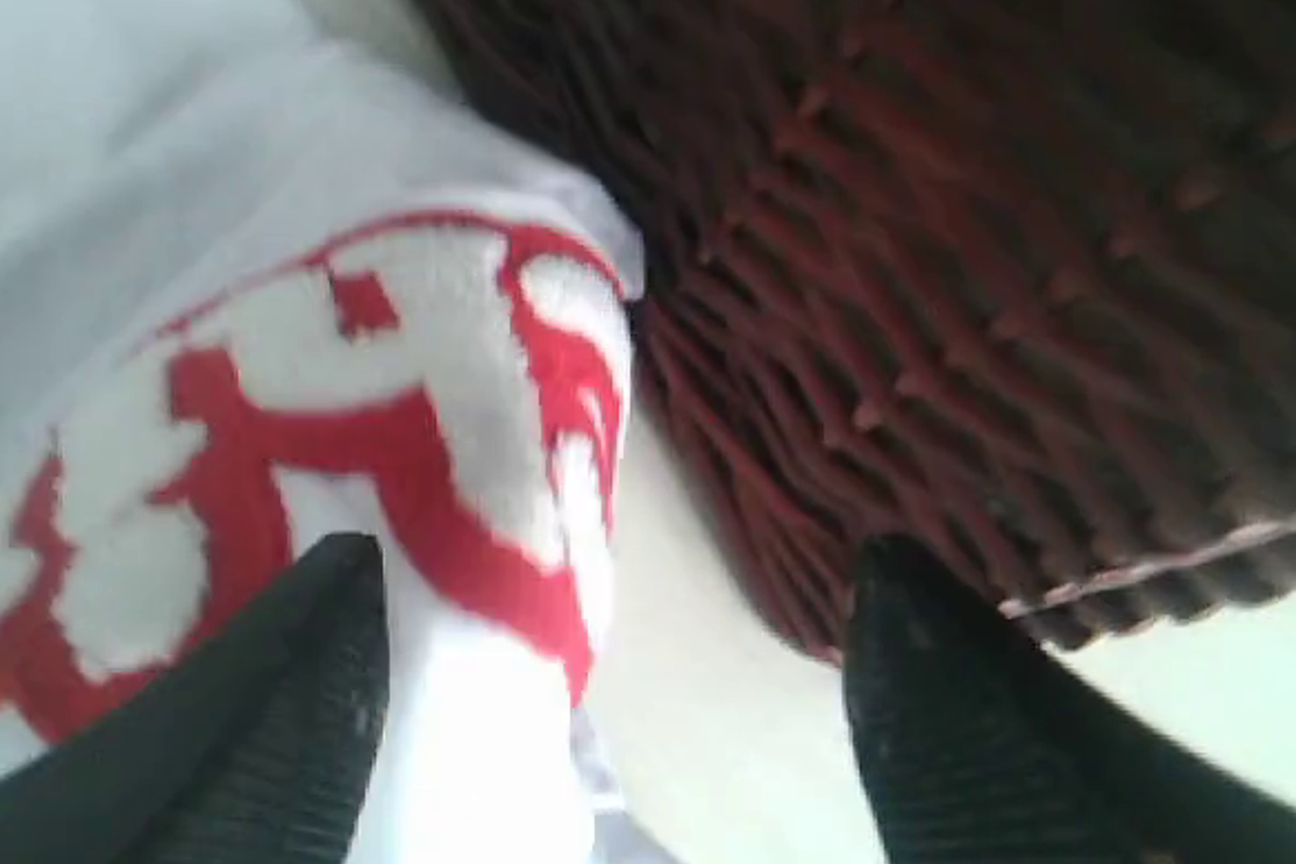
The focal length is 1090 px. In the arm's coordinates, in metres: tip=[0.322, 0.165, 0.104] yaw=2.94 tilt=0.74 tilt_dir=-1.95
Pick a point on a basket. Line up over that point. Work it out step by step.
Basket: at (1016, 27)
Going straight down, the gripper lands at: (501, 663)
Gap right in the image ~ 0.042 m
Gap up in the image ~ 0.062 m
Image right, in the arm's axes = (cos(yaw), sin(yaw)) = (cos(2.94), sin(2.94)) = (-0.980, 0.200)
Image up, in the arm's axes = (-sin(yaw), cos(yaw)) = (-0.200, -0.980)
Move = gap right * image right + gap up * image up = 0.042 * (-0.980, 0.200) + 0.062 * (-0.200, -0.980) = (-0.054, -0.052) m
New position = tip + move = (0.322, 0.165) + (-0.054, -0.052) = (0.268, 0.113) m
Distance to move = sqrt((-0.054)**2 + (-0.052)**2) = 0.075 m
Lined up to begin with (within 0.02 m)? 0.075 >= 0.02, so no
